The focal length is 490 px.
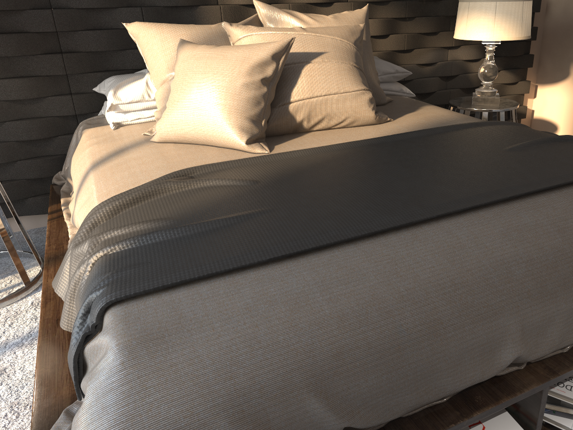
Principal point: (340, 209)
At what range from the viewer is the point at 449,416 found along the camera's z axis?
110 centimetres

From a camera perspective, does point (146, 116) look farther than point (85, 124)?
No

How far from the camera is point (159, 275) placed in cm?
103

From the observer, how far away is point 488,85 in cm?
316

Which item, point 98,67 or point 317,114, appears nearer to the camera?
point 317,114

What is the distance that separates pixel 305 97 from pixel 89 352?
1241 mm

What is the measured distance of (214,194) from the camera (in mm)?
1369

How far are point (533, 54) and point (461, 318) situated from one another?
3.31 meters

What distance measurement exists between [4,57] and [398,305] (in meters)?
2.31

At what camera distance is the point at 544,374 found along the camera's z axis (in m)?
1.22

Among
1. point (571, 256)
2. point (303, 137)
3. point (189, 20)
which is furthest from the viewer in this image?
point (189, 20)

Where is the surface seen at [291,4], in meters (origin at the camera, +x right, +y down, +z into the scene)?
(-0.28, -1.17, 2.81)

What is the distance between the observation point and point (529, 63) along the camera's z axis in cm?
380

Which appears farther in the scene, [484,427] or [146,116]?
[146,116]

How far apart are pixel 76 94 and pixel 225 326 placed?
2.07m

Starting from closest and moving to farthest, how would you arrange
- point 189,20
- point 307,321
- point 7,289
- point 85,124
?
point 307,321
point 7,289
point 85,124
point 189,20

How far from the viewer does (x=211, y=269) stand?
3.44 feet

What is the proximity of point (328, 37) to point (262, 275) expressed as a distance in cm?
133

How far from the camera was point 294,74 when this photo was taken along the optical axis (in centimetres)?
194

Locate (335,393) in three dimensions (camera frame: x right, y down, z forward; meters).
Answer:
(-0.01, 0.35, 0.94)

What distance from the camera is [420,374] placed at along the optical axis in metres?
1.03

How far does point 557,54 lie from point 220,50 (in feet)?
9.68

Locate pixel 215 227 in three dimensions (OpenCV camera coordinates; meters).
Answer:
(-0.30, 0.04, 1.19)
